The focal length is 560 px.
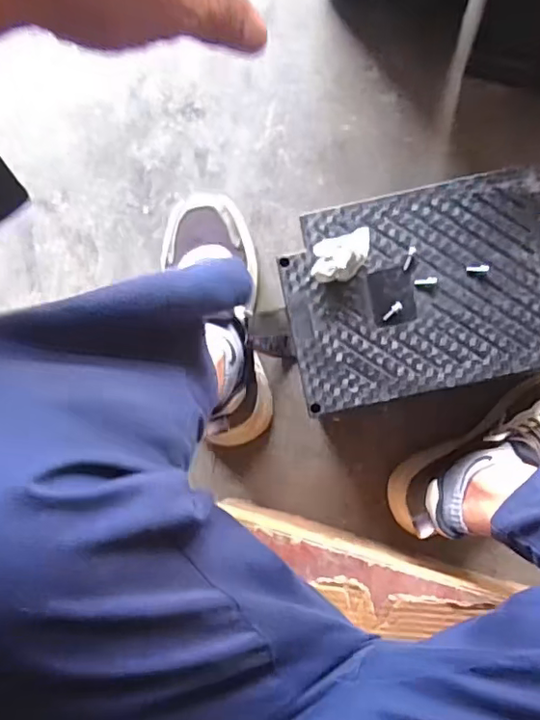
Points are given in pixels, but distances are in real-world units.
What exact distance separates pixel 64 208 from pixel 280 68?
11.53 inches

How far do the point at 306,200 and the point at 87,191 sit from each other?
253 millimetres

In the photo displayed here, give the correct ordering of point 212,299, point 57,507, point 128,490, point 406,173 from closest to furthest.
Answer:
point 57,507 < point 128,490 < point 212,299 < point 406,173

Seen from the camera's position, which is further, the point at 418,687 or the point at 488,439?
the point at 488,439

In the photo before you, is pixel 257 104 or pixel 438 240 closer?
pixel 438 240

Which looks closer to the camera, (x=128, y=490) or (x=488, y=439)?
(x=128, y=490)

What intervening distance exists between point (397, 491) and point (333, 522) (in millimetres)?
86

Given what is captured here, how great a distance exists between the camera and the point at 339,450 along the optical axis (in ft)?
2.080

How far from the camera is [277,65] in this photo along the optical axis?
70.1 centimetres

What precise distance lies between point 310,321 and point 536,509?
0.828ft

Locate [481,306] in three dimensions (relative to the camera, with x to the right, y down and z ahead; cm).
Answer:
(18.7, -4.5, 49.1)

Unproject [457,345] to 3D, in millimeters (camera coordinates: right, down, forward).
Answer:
(167, -11, 491)

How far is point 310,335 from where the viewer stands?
0.508 metres

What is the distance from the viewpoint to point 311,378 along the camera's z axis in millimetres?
504

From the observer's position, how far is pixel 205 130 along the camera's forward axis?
0.708 m

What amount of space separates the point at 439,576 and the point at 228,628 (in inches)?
11.68

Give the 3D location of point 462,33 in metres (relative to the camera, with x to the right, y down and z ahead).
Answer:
(0.215, -0.351, 0.665)

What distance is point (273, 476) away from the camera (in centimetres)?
64.5

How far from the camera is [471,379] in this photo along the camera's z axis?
1.590 feet

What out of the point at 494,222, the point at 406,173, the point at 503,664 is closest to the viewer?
the point at 503,664

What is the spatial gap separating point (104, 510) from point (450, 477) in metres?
0.397

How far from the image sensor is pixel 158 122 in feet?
2.350

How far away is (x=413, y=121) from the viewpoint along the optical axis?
0.676m
